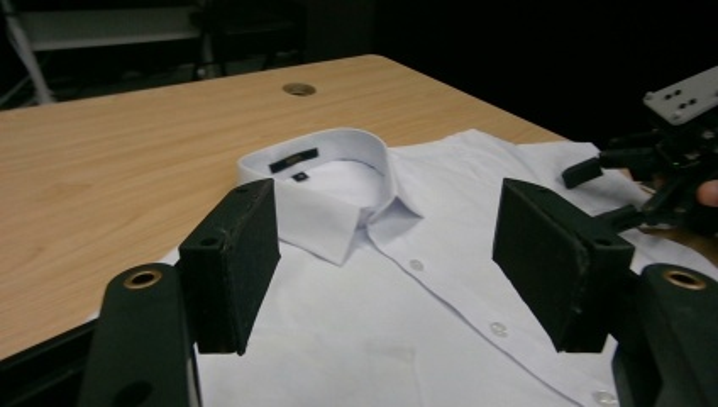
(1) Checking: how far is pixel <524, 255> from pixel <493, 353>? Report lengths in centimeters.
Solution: It's about 17.7 cm.
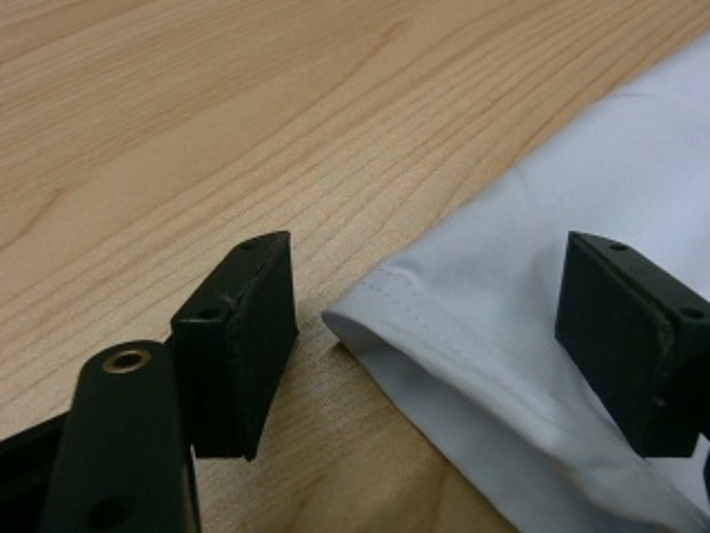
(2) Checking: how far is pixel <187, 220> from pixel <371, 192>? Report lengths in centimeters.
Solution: It's about 4.6 cm.
